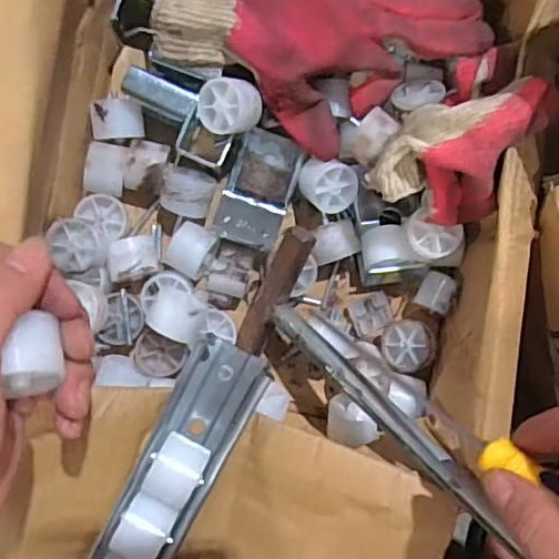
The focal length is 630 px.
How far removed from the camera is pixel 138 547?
0.334m

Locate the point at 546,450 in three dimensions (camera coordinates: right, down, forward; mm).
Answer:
(117, 75, 275)

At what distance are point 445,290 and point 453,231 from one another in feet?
0.141

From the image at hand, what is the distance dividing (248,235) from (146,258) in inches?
2.75

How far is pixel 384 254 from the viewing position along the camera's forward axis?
1.401 feet

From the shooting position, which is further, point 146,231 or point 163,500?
point 146,231

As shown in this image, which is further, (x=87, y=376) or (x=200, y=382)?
(x=200, y=382)

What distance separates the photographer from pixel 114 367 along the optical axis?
427 mm

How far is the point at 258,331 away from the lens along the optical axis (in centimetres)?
41.9

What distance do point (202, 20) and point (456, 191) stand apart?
0.190 meters

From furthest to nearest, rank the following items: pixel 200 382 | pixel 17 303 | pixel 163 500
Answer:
pixel 200 382
pixel 163 500
pixel 17 303

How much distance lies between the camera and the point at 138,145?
1.374 feet

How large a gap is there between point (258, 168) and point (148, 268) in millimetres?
99

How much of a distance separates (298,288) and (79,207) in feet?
0.516

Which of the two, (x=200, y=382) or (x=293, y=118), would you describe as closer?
(x=200, y=382)

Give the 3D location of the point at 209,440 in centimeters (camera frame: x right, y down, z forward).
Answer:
(-4.1, 9.4, 36.7)

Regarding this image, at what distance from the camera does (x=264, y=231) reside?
0.422m

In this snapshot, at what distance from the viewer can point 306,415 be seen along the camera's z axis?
45.4 cm

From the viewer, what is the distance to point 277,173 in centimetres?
41.9

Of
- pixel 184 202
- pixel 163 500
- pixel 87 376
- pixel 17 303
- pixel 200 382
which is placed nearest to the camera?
pixel 17 303

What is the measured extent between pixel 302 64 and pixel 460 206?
134mm

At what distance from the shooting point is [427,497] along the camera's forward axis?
345 millimetres

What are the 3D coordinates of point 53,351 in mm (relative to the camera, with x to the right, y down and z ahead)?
(-92, 29, 258)
